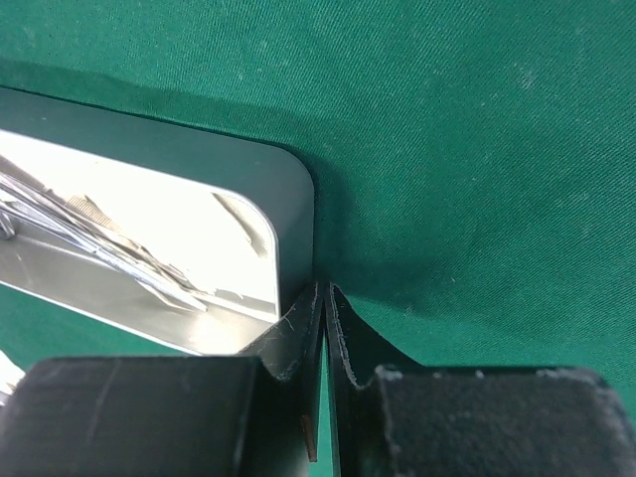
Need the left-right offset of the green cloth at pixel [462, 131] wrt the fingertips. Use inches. Approximately 1.5 inches to the right.
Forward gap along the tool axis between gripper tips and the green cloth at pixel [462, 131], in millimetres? 6 millimetres more.
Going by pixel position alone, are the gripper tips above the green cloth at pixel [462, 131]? No.
